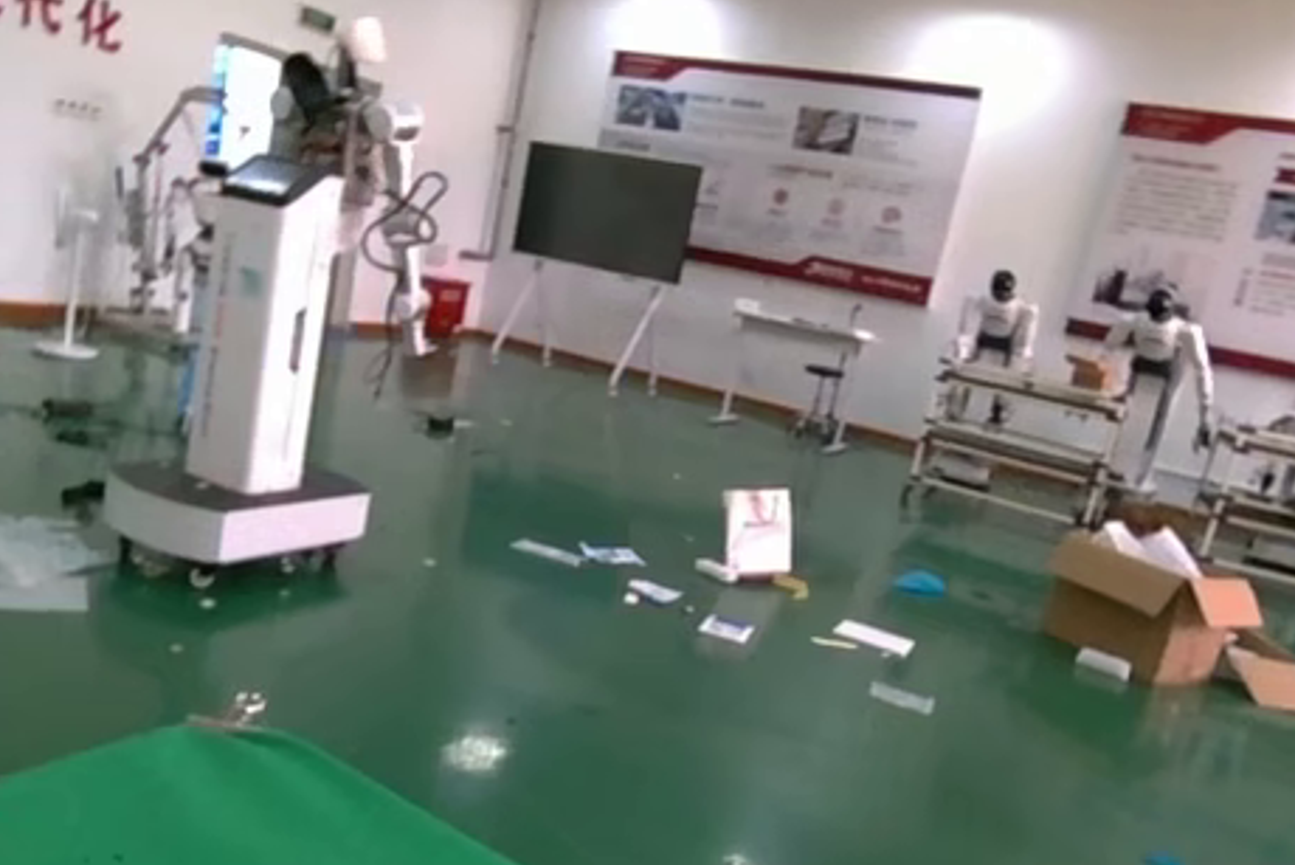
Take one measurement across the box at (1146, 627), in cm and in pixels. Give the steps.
Real size ≈ 37.6 cm
Endpoints: (1134, 668), (1164, 568)
Size in the image = √((1164 - 1134)² + (668 - 568)²) = 104 px
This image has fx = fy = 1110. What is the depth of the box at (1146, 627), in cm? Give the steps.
Depth = focal length × real size / size in the image = 1110 × 37.6 / 104 = 401.3 cm
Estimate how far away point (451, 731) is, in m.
2.58
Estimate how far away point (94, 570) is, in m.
3.07
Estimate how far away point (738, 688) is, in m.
3.19
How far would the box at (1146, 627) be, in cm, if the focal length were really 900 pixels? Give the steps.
Depth = focal length × real size / size in the image = 900 × 37.6 / 104 = 325.4 cm
